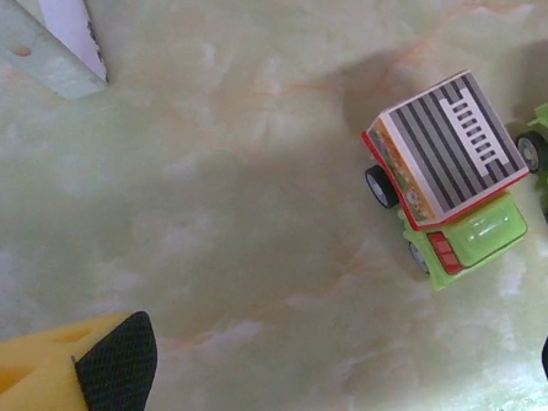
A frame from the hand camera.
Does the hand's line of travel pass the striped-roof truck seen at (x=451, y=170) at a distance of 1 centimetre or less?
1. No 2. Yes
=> 1. No
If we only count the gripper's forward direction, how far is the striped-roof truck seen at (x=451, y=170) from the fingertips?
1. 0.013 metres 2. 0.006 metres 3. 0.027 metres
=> 3. 0.027 metres
